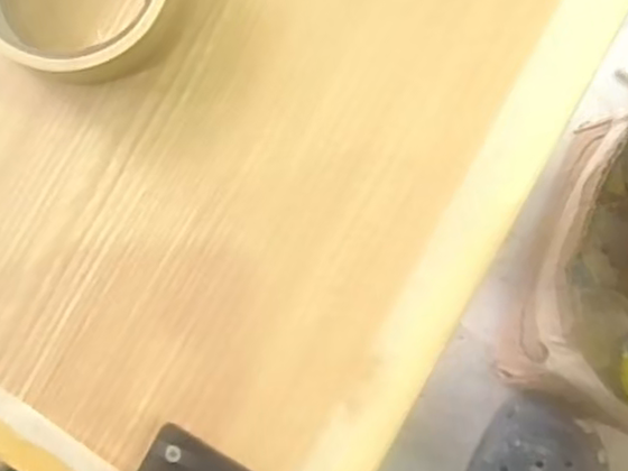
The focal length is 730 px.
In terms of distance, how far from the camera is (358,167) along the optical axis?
12.13 inches

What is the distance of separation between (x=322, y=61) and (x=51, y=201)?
132mm

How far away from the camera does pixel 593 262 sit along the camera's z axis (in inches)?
26.02

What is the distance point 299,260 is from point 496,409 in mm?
410

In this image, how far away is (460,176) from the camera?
0.31 metres

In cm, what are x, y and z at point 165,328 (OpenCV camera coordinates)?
(-6.3, 3.9, 30.9)

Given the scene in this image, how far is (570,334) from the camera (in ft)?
1.82

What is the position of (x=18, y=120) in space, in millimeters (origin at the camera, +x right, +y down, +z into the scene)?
(-131, -51, 316)

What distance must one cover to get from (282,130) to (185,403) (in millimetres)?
121

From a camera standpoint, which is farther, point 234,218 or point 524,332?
point 524,332

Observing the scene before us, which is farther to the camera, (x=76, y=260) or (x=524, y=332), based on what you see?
(x=524, y=332)

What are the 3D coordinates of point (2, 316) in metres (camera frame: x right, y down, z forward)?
(-0.135, 0.035, 0.311)

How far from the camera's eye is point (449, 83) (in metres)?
0.31

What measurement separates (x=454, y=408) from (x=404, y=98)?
42.3 cm

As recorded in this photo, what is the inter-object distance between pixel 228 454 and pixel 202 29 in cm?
18.1

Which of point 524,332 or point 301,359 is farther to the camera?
point 524,332

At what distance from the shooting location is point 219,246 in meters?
0.31

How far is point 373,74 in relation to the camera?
30.8cm

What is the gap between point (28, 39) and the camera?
0.32m

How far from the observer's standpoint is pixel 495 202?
307 millimetres

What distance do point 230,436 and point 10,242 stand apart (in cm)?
12.6
